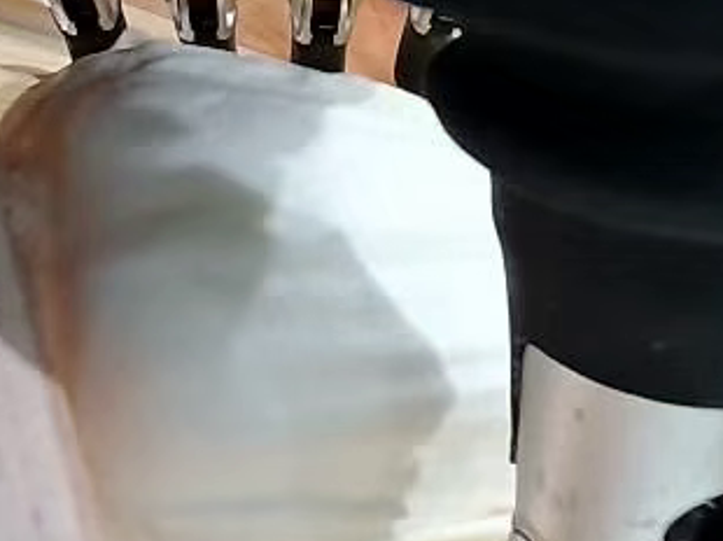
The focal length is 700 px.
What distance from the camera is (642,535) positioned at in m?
0.088

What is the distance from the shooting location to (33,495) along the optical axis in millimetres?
75

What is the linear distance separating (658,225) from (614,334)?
0.63 inches

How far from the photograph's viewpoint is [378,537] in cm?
12.9

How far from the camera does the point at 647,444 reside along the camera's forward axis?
8.0 cm

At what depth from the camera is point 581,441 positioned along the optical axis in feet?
0.277

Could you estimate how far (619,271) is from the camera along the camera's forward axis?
0.067 meters

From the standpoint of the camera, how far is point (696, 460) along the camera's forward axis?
81mm

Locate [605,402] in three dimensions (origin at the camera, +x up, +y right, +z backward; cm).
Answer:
(-1.4, 2.6, -7.9)

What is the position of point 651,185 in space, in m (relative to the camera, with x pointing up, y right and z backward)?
(0.007, 0.022, -0.058)

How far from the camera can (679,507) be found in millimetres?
85

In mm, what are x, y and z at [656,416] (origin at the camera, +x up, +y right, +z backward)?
(-15, 31, -78)

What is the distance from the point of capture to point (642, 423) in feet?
0.258
